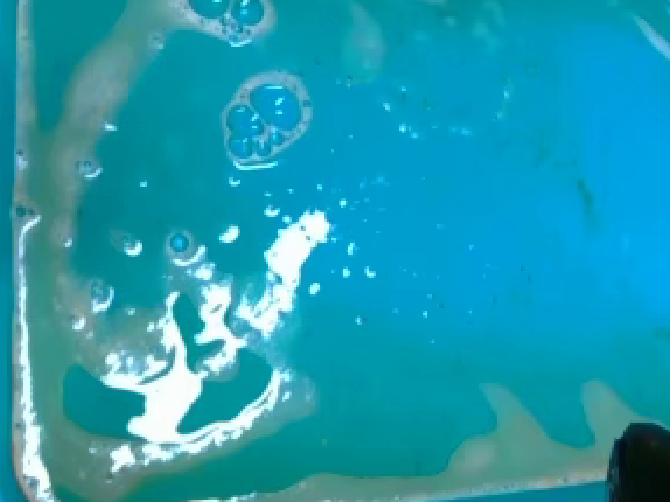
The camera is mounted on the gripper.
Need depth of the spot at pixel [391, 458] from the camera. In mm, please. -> 343 mm.
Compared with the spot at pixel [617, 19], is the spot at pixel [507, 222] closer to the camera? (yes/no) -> Yes.
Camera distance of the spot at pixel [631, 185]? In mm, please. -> 423 mm.
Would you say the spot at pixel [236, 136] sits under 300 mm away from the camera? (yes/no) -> No.
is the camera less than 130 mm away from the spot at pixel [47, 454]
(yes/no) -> No.
